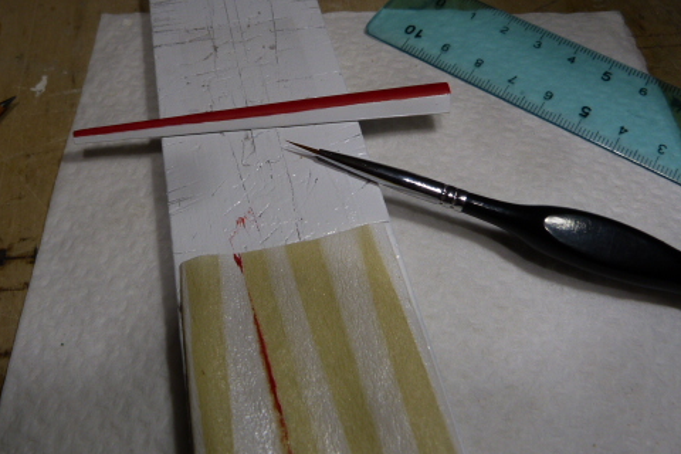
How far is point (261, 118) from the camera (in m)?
0.147
